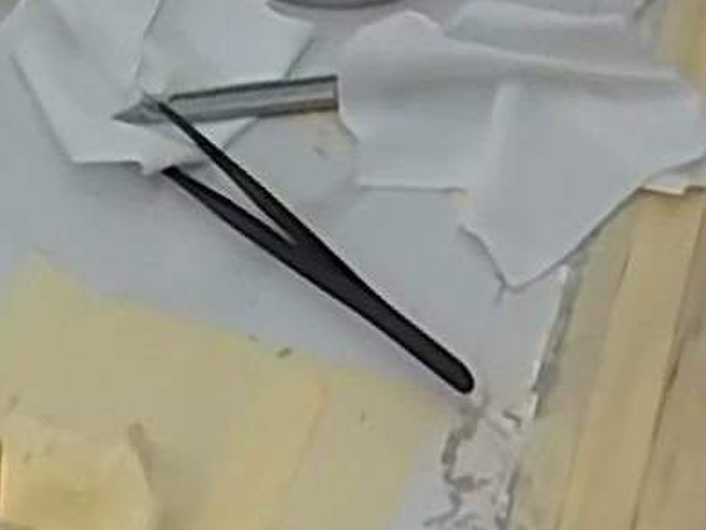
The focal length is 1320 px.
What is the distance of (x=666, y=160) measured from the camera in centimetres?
35.3

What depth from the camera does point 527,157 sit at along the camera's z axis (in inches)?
14.05

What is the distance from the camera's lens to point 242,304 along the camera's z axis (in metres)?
0.33

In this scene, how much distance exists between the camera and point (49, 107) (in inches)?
14.31

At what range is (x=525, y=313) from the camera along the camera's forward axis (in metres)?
0.33

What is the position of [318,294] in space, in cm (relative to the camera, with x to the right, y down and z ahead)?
(-0.9, 0.7, 32.7)

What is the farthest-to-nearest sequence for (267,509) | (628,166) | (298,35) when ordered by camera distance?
(298,35), (628,166), (267,509)

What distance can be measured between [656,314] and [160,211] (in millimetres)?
125

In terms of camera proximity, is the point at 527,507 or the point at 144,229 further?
the point at 144,229

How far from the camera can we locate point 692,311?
1.059 feet

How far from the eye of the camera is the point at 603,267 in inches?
13.16

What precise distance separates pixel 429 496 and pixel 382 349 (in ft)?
0.14

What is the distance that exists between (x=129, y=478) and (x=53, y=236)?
0.11 meters

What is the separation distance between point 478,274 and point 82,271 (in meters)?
0.10

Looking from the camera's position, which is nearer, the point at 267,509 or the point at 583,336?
the point at 267,509

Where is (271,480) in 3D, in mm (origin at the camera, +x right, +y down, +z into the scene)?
(-18, 46, 288)

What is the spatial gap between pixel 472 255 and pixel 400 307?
31 millimetres

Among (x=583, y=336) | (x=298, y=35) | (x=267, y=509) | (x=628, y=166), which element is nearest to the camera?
(x=267, y=509)

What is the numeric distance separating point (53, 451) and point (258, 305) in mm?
87

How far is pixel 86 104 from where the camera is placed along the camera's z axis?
1.192 ft

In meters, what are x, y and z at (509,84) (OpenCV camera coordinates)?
(0.042, -0.049, 0.364)

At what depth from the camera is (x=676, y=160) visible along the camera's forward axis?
0.35 m

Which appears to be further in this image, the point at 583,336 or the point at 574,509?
the point at 583,336
